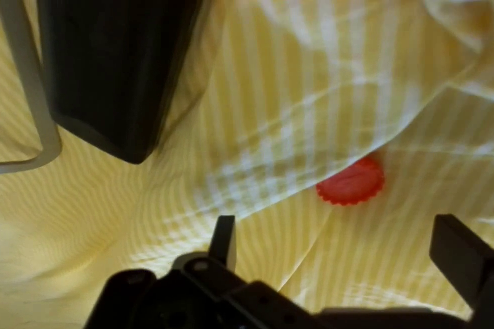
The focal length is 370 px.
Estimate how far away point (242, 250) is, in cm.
24.7
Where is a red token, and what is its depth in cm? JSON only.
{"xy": [352, 183], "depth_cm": 17.3}
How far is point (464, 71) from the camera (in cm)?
10.2
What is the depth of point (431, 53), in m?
0.10
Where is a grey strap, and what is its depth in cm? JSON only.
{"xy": [42, 130], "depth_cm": 21.4}
